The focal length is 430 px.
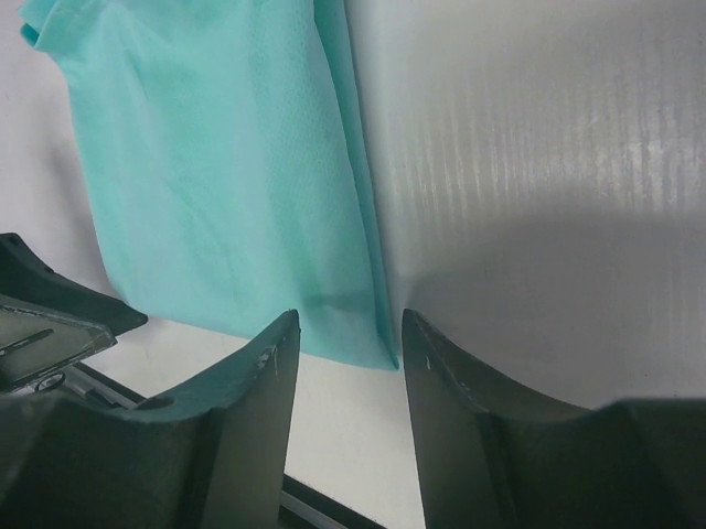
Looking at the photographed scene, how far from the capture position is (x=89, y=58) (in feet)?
0.794

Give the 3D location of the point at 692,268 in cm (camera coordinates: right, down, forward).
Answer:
(8.3, -0.1, 10.3)

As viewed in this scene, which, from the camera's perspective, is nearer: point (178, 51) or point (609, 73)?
point (609, 73)

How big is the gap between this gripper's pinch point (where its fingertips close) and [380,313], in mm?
16

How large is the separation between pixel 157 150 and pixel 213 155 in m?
0.043

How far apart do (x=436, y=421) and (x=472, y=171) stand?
0.077 m

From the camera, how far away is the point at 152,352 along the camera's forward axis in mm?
328

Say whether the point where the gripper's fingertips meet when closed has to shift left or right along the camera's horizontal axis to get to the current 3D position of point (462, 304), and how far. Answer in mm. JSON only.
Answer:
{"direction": "right", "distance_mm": 39}

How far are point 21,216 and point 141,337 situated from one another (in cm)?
27.3

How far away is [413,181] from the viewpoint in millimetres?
145

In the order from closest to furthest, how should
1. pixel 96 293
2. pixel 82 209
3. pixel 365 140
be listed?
pixel 365 140
pixel 96 293
pixel 82 209

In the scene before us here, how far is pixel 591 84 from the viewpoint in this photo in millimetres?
106

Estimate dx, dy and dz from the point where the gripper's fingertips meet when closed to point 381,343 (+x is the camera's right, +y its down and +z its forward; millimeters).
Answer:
(12, 10, 13)

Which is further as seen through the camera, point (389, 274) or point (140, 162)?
point (140, 162)

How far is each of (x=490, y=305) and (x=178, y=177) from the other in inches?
6.30

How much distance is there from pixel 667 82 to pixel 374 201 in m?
0.090

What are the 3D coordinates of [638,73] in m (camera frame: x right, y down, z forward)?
(0.068, -0.047, 0.099)

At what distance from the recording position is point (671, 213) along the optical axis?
0.103 metres

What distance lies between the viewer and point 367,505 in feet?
0.687

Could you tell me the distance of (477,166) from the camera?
0.426 ft

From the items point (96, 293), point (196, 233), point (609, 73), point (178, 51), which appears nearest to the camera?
point (609, 73)

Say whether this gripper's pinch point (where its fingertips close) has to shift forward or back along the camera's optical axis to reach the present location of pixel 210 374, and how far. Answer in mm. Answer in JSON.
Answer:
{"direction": "back", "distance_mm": 59}

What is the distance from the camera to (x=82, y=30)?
0.770 ft

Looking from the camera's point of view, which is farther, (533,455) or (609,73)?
(609,73)

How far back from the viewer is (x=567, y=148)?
0.113 metres

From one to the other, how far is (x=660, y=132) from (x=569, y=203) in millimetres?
26

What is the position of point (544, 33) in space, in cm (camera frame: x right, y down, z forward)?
(5.0, -6.2, 10.9)
